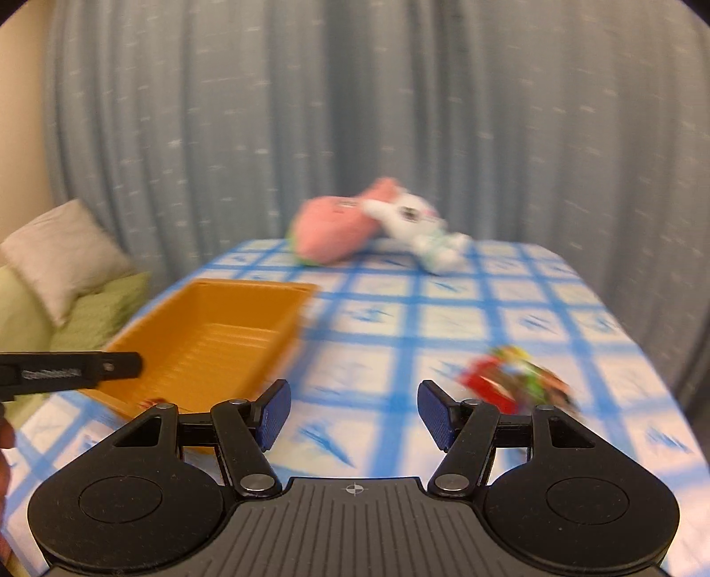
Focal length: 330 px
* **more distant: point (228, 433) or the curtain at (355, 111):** The curtain at (355, 111)
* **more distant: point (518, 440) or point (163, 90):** Point (163, 90)
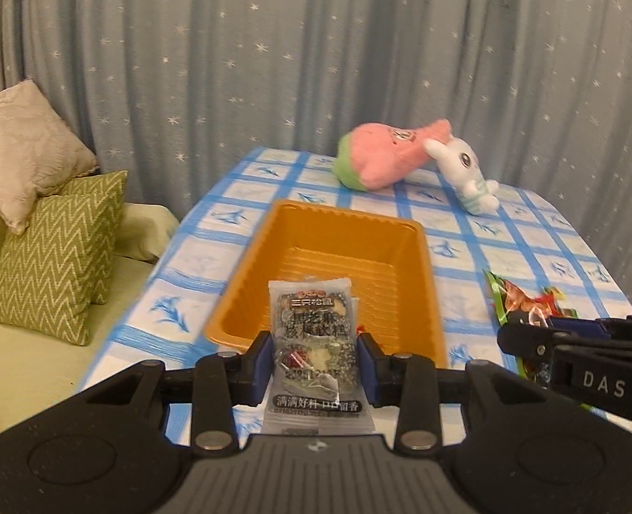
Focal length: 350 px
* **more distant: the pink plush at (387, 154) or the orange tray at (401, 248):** The pink plush
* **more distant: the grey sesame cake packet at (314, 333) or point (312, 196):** Point (312, 196)
